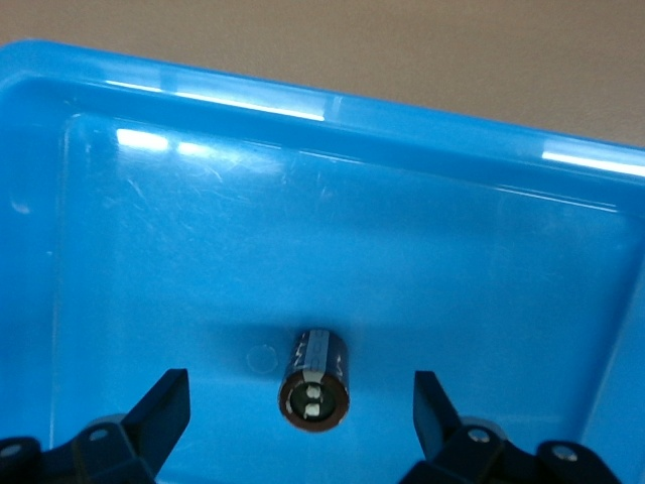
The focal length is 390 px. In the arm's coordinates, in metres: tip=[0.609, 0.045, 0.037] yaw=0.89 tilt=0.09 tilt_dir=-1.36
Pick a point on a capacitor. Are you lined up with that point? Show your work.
Capacitor: at (313, 381)
Where the gripper would land: (301, 394)
Offset right in the picture ~ 0.006 m
Offset up in the picture ~ 0.007 m
Picture right, in the arm's axes = (cos(yaw), sin(yaw)) = (cos(0.89), sin(0.89)) = (0.629, 0.777)
Picture up, in the arm's axes = (-sin(yaw), cos(yaw)) = (-0.777, 0.629)
Move = offset right * picture right + offset up * picture up = 0.006 * (0.629, 0.777) + 0.007 * (-0.777, 0.629) = (-0.002, 0.009) m
Target = tip + move = (0.609, 0.045) + (-0.002, 0.009) = (0.607, 0.054) m
Distance to move = sqrt((-0.002)**2 + 0.009**2) = 0.009 m
Lined up (within 0.02 m)? 0.009 < 0.02, so yes
